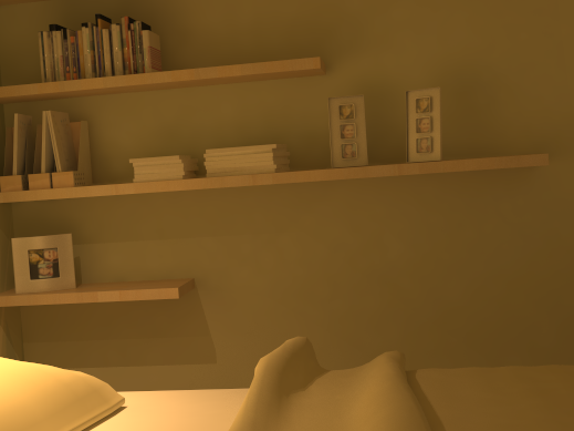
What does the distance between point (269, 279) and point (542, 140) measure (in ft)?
3.79

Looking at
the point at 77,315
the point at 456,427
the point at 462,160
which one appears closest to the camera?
the point at 456,427

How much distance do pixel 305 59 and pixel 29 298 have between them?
4.52 ft

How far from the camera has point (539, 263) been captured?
3783 mm

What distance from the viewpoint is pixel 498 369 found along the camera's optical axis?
2.64 m

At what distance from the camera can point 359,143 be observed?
12.0 feet

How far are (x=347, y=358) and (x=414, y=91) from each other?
1.06 m

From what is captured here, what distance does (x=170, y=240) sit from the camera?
12.9 feet

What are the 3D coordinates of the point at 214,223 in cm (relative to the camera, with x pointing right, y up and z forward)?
(-29, -3, 390)

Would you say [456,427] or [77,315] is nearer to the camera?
[456,427]

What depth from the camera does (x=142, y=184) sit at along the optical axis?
3620 mm

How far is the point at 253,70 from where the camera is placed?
3.55m

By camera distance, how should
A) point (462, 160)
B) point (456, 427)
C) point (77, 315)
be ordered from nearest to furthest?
point (456, 427) → point (462, 160) → point (77, 315)

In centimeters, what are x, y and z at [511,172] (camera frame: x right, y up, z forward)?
(84, 16, 377)

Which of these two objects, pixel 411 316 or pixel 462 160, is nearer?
pixel 462 160

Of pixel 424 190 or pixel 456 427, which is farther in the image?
pixel 424 190

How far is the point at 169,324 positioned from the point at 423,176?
1.16 meters

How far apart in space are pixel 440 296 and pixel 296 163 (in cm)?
75

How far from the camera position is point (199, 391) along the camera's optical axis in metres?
2.74

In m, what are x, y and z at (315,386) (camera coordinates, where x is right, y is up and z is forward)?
(0.07, -0.44, 2.57)

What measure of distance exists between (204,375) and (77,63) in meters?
1.33

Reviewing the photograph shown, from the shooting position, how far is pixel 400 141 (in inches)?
150

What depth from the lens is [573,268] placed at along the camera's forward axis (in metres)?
3.77
